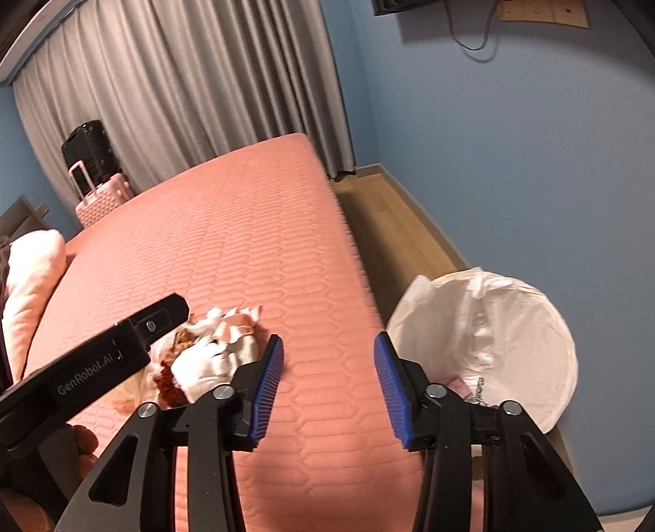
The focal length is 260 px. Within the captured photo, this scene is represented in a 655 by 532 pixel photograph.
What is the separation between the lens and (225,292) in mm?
417

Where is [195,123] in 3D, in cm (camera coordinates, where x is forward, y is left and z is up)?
(133.7, 82.5, 91.0)

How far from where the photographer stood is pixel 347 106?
1.445 metres

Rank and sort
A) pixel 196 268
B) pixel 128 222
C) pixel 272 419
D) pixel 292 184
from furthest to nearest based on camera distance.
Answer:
pixel 128 222 > pixel 292 184 > pixel 196 268 > pixel 272 419

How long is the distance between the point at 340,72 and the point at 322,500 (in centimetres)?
179.5

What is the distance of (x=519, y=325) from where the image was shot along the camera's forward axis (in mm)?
310

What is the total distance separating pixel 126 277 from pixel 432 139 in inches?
44.48

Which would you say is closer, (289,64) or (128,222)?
(128,222)

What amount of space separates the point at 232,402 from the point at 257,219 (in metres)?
0.535

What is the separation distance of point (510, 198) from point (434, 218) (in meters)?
0.543

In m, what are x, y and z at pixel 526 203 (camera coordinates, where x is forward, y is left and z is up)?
(0.515, -0.503, 0.164)

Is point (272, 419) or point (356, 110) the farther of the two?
point (356, 110)

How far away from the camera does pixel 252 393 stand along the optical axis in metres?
0.083

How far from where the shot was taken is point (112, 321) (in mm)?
433

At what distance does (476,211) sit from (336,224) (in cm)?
55.3

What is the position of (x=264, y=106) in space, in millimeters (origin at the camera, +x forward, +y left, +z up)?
(1330, 366, 949)

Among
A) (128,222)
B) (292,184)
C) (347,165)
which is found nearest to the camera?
(292,184)

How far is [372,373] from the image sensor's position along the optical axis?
0.277 m

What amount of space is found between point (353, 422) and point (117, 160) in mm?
2091

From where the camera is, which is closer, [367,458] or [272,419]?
[367,458]

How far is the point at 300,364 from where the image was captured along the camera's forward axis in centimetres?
29.8

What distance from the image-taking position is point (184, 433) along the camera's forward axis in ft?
0.210

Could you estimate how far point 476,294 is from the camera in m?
0.320
